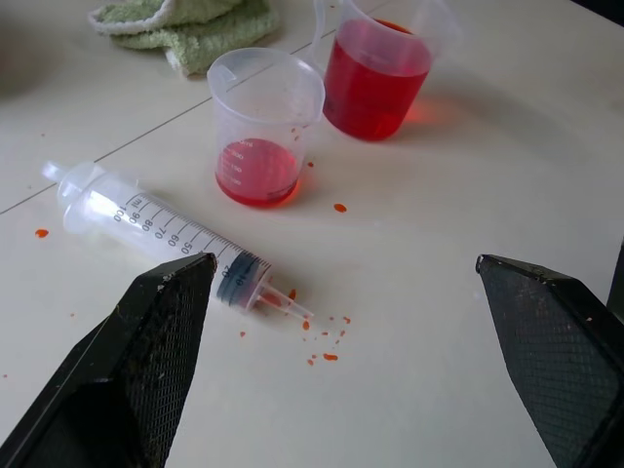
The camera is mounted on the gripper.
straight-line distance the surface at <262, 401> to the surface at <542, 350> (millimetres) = 185
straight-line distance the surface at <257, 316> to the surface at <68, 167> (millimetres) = 183
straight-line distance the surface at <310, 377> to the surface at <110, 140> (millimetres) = 239
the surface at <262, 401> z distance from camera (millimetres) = 227
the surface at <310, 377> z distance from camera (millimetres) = 239
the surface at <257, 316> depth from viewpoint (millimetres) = 254
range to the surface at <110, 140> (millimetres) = 306
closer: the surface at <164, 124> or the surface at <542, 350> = surface at <542, 350>
